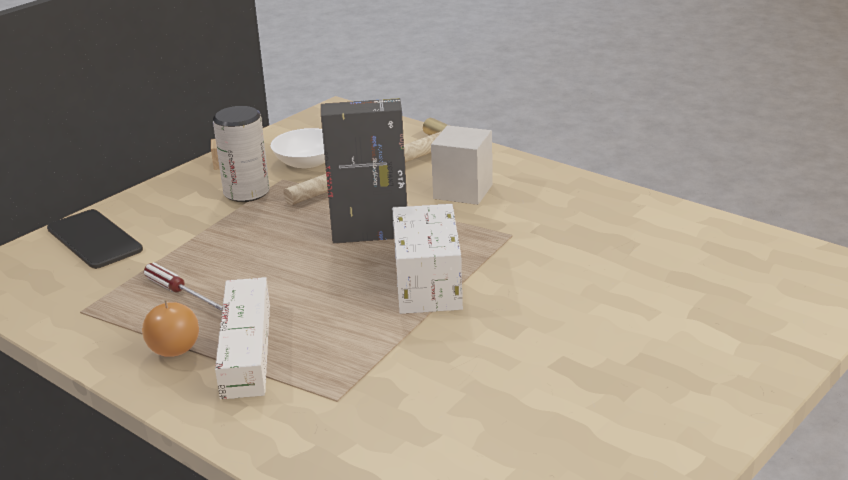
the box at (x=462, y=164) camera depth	1.6 m.
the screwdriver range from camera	1.4 m.
